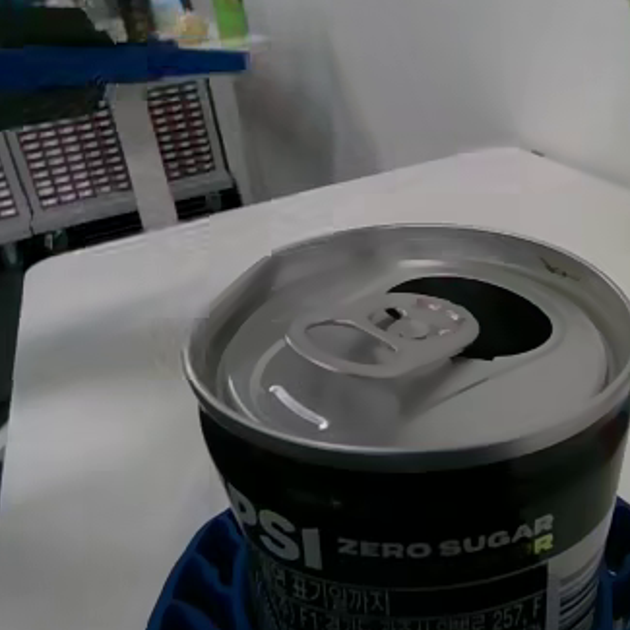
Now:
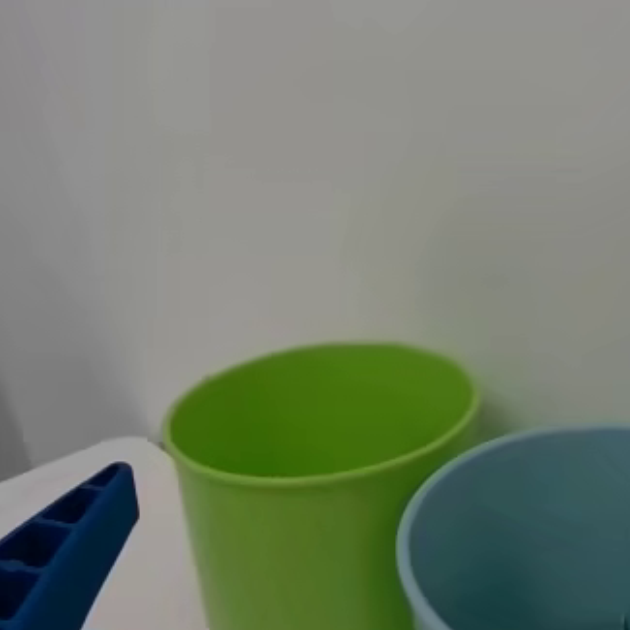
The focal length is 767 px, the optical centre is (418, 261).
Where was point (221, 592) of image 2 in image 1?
out of view
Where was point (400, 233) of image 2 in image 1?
out of view
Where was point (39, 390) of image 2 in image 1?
[406, 132]
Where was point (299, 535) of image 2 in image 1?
out of view
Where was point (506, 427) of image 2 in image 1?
out of view
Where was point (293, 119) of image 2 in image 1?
out of view
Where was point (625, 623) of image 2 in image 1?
out of view
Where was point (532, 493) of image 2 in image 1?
out of view
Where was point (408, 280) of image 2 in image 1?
out of view
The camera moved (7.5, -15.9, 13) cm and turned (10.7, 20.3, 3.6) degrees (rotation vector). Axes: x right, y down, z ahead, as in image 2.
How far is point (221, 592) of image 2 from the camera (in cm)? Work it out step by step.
Same point in image 1: out of view, so can't triangulate
Estimated depth: about 36.5 cm
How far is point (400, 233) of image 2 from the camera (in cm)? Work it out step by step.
Same point in image 1: out of view, so can't triangulate
Estimated depth: about 47.6 cm
